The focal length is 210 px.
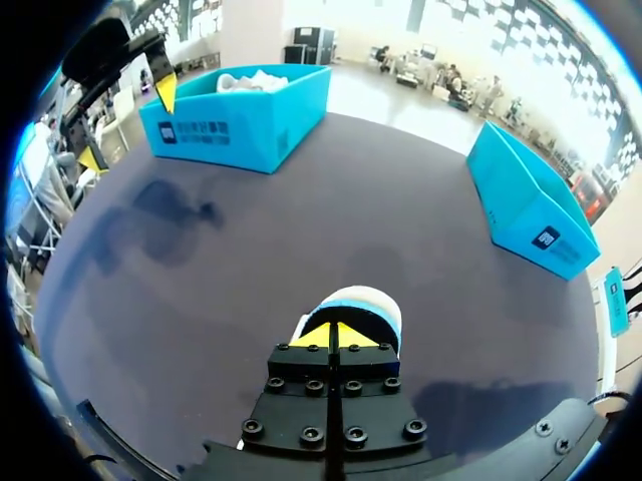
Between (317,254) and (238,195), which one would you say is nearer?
(317,254)

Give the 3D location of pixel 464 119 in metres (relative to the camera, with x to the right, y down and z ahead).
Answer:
(3.132, -3.059, 3.704)

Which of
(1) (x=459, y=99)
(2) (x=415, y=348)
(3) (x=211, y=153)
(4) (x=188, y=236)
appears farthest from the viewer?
(1) (x=459, y=99)

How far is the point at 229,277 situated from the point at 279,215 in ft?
0.35

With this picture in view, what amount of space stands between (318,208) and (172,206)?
247mm

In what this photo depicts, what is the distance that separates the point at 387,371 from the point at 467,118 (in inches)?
237.88

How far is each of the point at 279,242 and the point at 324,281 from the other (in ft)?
0.25

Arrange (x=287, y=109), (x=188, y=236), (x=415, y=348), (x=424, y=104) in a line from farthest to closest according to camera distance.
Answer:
(x=424, y=104)
(x=287, y=109)
(x=188, y=236)
(x=415, y=348)

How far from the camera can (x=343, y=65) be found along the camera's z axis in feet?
15.14

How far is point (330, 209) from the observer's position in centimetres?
29.6

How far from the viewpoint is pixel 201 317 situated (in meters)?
0.19

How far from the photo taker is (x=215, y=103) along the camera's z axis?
22.6 cm

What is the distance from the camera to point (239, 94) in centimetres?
21.3

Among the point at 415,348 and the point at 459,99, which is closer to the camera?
the point at 415,348

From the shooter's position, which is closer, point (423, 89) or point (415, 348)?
point (415, 348)

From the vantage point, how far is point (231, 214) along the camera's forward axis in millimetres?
271

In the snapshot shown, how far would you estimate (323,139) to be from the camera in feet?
1.34

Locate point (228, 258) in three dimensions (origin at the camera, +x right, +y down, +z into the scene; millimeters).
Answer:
(-131, 14, 235)

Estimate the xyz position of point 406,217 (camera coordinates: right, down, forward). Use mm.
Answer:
(110, -44, 309)

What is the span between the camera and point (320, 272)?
242mm

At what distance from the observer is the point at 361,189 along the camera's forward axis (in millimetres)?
329

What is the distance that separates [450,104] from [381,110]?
11.011ft

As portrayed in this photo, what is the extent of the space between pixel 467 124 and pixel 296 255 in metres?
5.26
